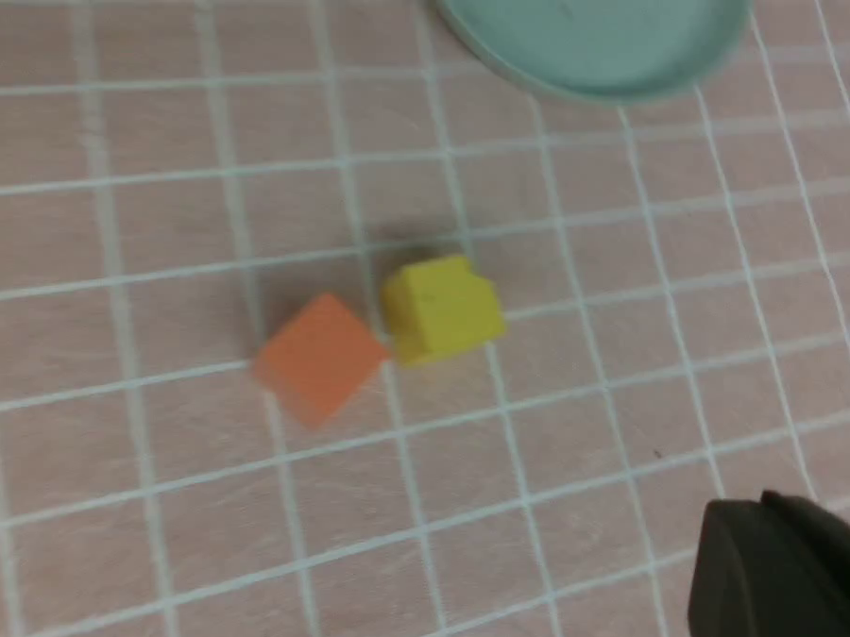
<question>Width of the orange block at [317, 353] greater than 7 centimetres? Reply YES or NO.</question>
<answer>NO.</answer>
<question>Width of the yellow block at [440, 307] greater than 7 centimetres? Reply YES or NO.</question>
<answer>NO.</answer>
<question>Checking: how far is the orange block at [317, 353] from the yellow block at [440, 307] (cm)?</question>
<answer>About 5.1 centimetres.</answer>
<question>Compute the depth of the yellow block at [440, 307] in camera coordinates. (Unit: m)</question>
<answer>About 0.324 metres.</answer>
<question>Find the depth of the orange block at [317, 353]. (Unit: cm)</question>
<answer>About 30.5 centimetres.</answer>
